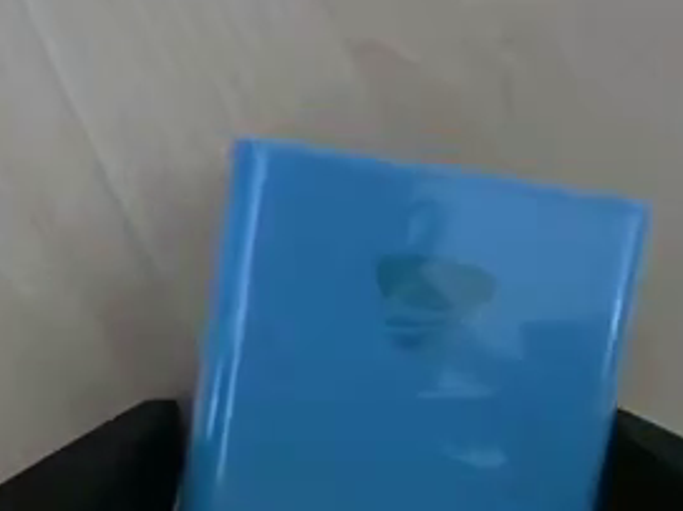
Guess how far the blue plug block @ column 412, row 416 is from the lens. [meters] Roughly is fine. 0.09
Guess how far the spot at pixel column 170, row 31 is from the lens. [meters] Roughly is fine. 0.10
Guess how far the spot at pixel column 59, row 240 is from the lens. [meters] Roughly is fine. 0.10
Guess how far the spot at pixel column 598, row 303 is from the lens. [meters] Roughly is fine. 0.09
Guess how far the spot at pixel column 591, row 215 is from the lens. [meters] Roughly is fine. 0.09
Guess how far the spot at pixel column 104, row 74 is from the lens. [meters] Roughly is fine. 0.10
